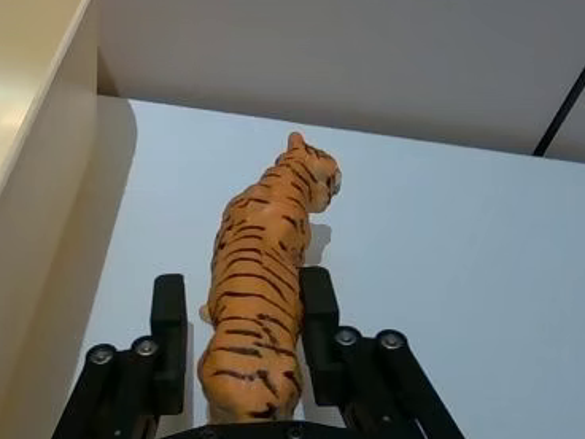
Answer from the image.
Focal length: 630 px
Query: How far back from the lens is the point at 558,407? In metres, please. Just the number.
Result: 0.216
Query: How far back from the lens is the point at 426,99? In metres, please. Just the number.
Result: 0.277
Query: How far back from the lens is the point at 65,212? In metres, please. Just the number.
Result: 0.202
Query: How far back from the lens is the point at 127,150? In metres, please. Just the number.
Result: 0.246
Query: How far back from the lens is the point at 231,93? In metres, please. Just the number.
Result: 0.277
